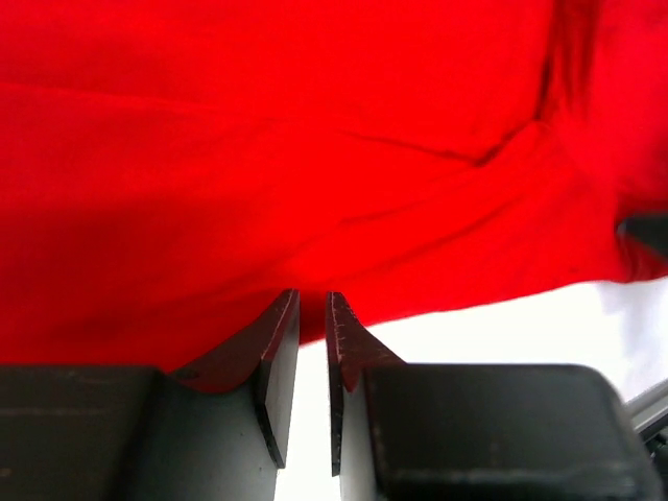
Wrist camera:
Please determine how far apart point (387, 28) and point (364, 141) are. In cm, please.
4.3

Let me know the depth of point (381, 282). In cm, please.
18.5

Is point (161, 98) nearer the camera than point (510, 215) is?
yep

How far into the scene is point (387, 28), counting from the camera (cm)?
15.6

